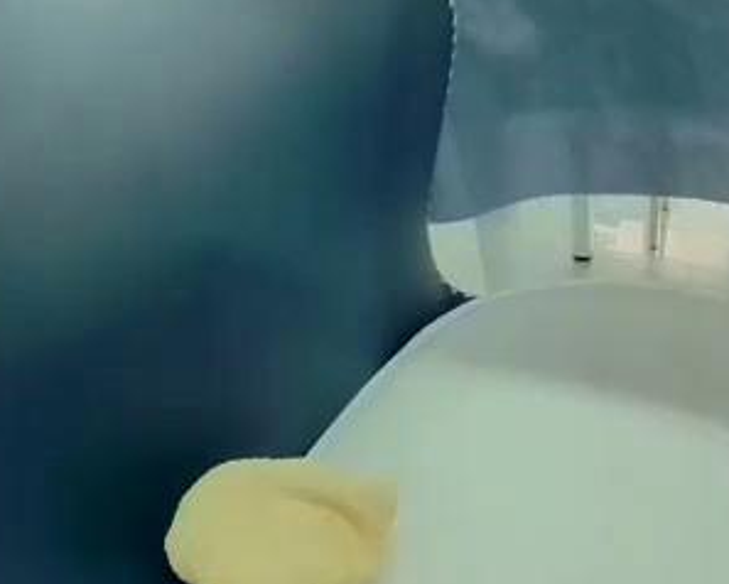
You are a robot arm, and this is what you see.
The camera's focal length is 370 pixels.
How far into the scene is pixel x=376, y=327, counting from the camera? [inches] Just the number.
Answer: 9.5
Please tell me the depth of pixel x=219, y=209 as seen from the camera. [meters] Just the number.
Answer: 0.169
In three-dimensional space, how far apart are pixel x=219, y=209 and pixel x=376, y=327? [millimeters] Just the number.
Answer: 120
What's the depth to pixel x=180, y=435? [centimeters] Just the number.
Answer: 14.2
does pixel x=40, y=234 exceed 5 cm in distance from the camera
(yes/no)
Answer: Yes.
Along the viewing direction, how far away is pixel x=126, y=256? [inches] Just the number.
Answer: 5.3
